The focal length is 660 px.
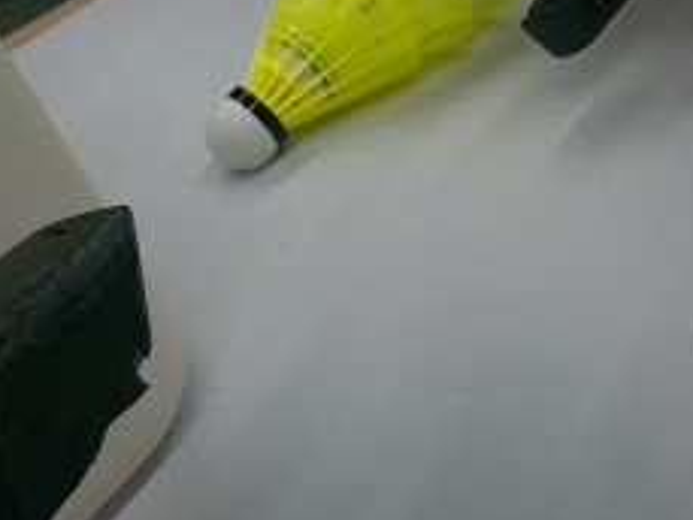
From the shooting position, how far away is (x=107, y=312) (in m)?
0.087

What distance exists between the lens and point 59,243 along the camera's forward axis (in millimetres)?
89

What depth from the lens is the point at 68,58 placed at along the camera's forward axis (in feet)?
1.233

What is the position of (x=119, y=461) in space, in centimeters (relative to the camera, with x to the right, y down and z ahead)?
(-5.2, 4.6, 15.2)

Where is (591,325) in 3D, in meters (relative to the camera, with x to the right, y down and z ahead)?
(0.061, 0.016, 0.158)

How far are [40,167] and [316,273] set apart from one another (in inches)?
3.43

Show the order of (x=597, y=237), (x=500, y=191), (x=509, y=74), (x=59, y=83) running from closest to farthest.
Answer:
1. (x=597, y=237)
2. (x=500, y=191)
3. (x=509, y=74)
4. (x=59, y=83)

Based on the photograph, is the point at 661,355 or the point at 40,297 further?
the point at 661,355

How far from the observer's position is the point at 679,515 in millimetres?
121

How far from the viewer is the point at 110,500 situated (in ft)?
0.521

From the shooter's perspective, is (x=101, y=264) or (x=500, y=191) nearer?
(x=101, y=264)

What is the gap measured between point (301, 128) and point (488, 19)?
0.100m

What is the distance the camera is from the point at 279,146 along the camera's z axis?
0.810 ft

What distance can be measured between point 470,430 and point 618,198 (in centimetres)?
8.6

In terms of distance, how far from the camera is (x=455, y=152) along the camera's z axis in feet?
0.730

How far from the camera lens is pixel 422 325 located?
172 mm

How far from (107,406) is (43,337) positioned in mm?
16

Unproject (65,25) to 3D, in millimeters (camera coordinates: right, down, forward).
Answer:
(-174, -146, 419)

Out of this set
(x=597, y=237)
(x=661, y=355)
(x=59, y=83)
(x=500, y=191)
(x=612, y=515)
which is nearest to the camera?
(x=612, y=515)

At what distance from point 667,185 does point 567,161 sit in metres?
0.031

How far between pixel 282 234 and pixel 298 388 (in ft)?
0.205

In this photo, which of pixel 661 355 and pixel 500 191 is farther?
pixel 500 191

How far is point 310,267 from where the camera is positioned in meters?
0.200
